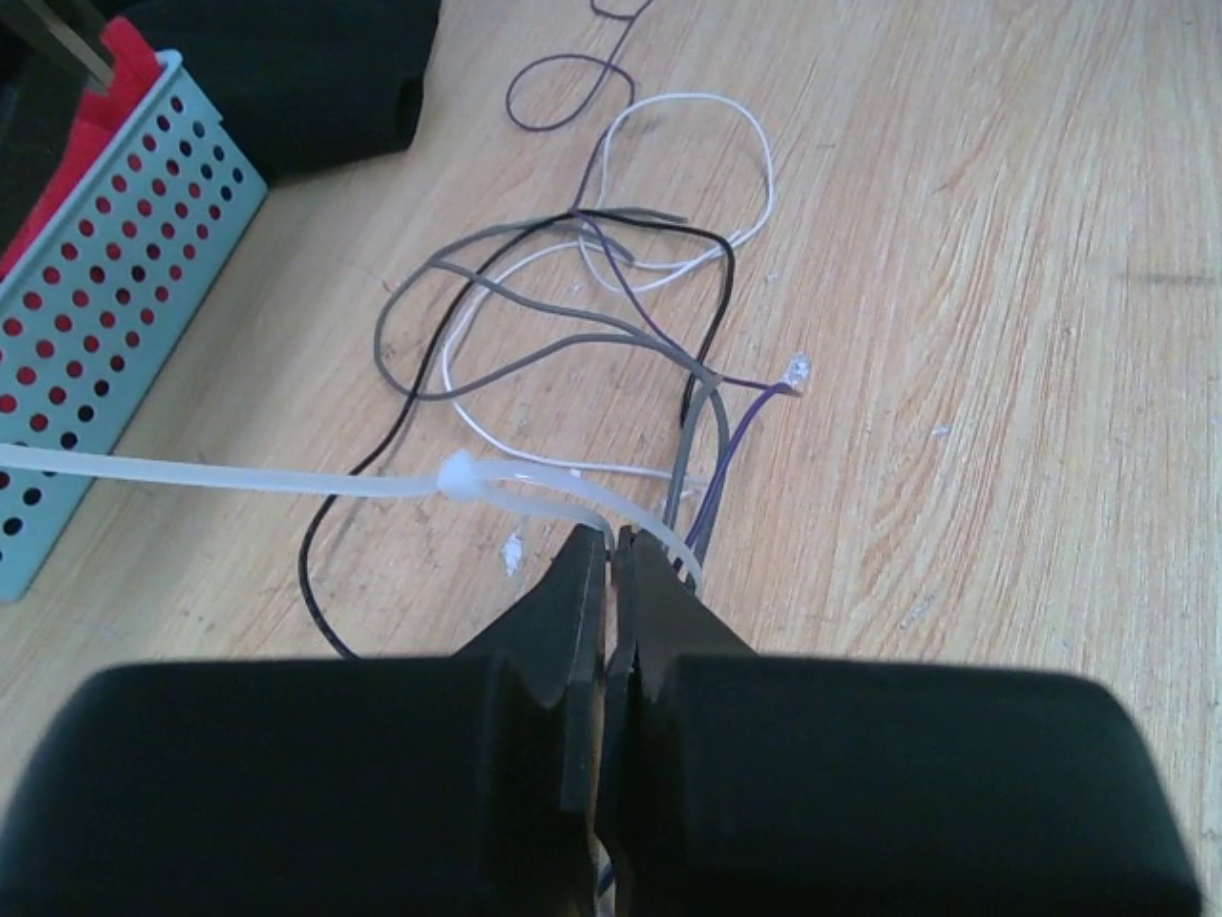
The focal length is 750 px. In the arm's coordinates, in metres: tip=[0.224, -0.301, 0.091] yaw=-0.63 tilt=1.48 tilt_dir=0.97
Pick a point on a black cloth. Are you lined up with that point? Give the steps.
Black cloth: pixel (316, 81)
Going straight down, the gripper lands at: (693, 681)
Error right in the image ≈ -0.191 m
Error up in the image ≈ 0.361 m
Image right, in the arm's axes = (cos(yaw), sin(yaw)) = (cos(-0.63), sin(-0.63)) = (0.808, -0.589)
Image up, in the arm's axes = (-sin(yaw), cos(yaw)) = (0.589, 0.808)
Move = error right · image right + error up · image up = -0.191 · (0.808, -0.589) + 0.361 · (0.589, 0.808) = (0.058, 0.404) m
Target = tip + move = (0.224, -0.301) + (0.058, 0.404) = (0.282, 0.103) m
Distance to move = √(0.058² + 0.404²) = 0.408 m
Lined up (within 0.02 m)? 0.408 ≥ 0.02, so no
